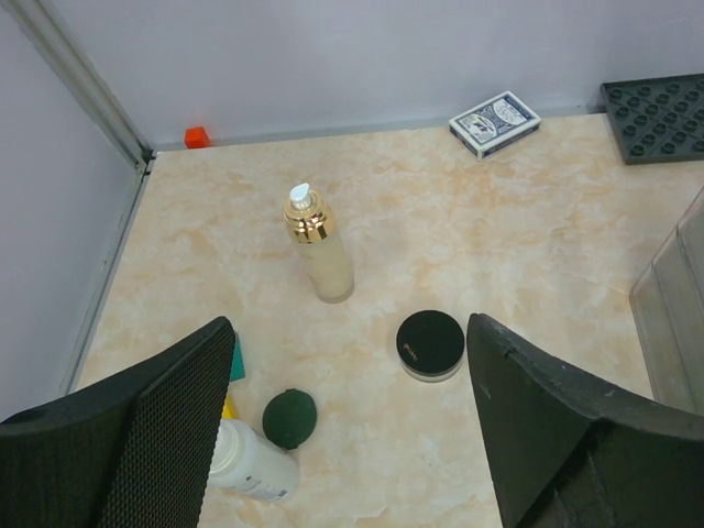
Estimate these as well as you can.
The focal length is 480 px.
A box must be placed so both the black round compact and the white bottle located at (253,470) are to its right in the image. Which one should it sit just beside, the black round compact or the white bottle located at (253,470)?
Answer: the white bottle
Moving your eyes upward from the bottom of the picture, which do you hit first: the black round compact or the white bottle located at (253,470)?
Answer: the white bottle
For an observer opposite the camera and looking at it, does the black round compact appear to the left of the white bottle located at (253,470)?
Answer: yes
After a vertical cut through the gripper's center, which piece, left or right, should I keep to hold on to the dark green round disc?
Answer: left
